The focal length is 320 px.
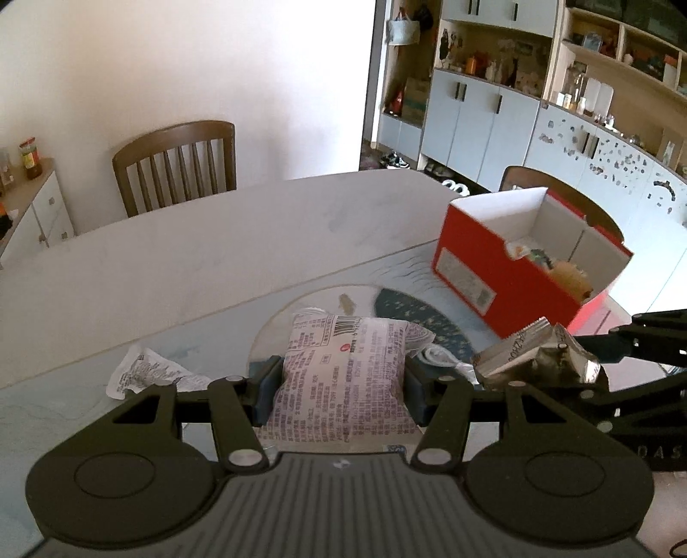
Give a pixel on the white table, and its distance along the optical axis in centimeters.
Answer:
[215, 253], 43.2 centimeters

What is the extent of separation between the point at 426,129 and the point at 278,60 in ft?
6.130

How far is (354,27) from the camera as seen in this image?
0.981 meters

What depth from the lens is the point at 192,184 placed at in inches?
41.59

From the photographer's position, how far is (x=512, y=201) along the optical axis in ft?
1.467

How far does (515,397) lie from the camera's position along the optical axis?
7.8cm

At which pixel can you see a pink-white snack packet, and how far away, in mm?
(344,378), 118 mm

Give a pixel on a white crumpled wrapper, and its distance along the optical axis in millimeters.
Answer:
[150,374], 260 millimeters

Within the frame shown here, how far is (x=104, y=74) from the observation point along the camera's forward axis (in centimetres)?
65.2

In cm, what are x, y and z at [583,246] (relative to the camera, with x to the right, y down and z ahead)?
(42.4, -6.9, 44.2)

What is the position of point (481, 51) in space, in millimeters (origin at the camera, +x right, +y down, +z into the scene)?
(1149, -1932, 1931)

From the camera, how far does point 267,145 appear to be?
1166 millimetres

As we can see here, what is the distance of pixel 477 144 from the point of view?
2.092 meters

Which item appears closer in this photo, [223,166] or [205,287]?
[205,287]

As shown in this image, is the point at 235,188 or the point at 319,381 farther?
the point at 235,188

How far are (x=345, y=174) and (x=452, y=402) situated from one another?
64.8cm

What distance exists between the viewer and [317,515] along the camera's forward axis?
4.6 centimetres

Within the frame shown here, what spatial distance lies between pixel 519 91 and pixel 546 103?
22.7 cm

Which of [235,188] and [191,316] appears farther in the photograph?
[235,188]

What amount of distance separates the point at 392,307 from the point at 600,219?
797 mm
